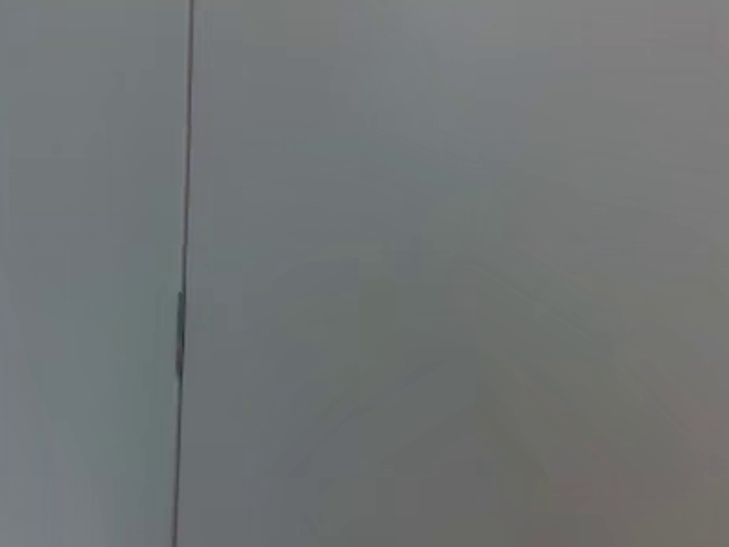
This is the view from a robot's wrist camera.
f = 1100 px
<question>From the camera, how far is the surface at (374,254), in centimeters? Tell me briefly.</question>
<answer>About 52.6 cm.</answer>
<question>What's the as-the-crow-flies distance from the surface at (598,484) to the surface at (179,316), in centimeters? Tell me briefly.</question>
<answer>Just about 26.4 cm.</answer>
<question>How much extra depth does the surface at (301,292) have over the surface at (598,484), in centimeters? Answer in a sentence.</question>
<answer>The surface at (301,292) is 10.3 cm farther back.</answer>
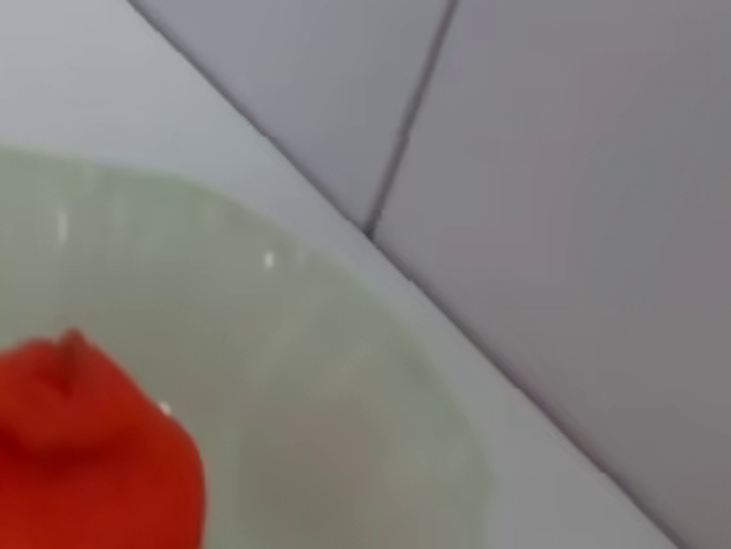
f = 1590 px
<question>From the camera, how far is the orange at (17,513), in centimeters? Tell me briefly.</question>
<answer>About 35.5 cm.</answer>
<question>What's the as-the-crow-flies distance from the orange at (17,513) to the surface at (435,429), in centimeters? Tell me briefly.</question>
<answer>Just about 11.3 cm.</answer>
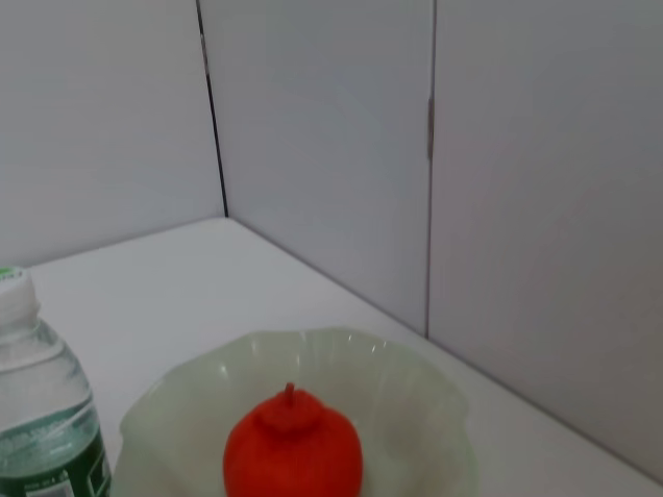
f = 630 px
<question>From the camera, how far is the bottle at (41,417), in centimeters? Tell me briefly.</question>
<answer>About 31.8 cm.</answer>
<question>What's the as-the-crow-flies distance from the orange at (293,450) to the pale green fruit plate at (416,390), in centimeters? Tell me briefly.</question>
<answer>Just about 10.3 cm.</answer>
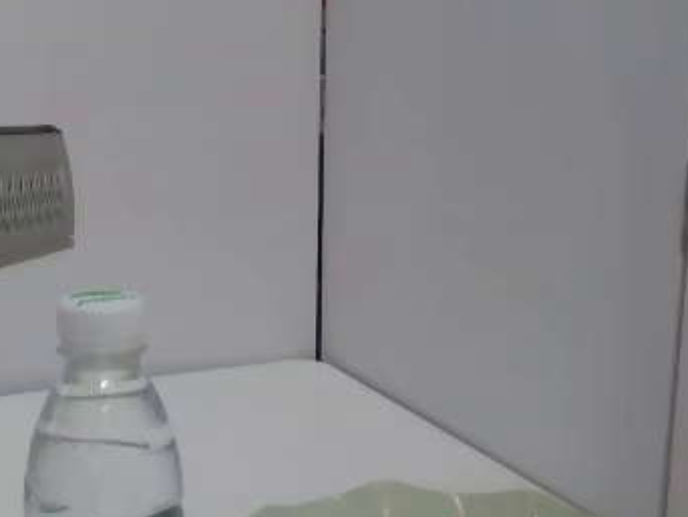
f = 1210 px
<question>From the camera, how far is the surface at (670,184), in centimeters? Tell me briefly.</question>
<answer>About 62.3 cm.</answer>
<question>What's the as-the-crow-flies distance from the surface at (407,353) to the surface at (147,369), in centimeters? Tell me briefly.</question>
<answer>Just about 20.7 cm.</answer>
